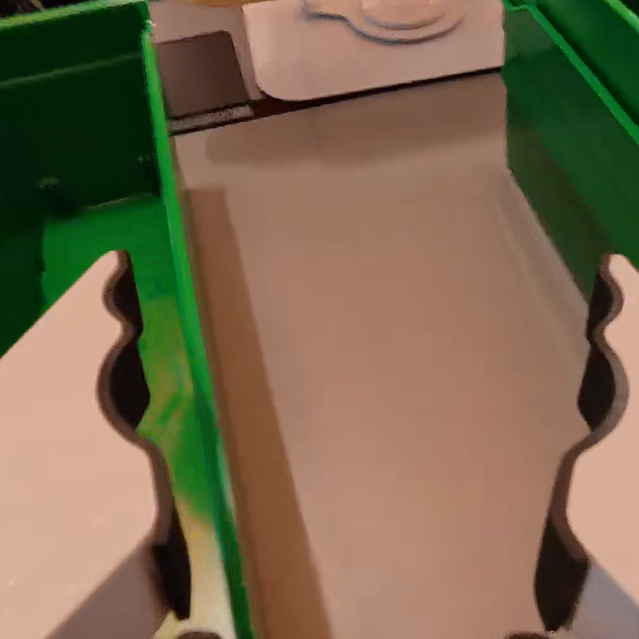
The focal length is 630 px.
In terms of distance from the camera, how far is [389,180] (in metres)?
0.352

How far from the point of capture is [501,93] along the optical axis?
388 mm

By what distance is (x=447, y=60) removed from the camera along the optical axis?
40.9cm

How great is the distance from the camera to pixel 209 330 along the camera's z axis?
0.298 meters

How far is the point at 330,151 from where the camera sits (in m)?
0.373

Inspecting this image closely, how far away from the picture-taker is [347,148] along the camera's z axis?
14.67 inches

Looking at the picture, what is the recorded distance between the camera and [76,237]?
0.351m

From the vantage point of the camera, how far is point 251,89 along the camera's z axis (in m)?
0.421

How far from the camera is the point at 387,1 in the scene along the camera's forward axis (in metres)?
0.443
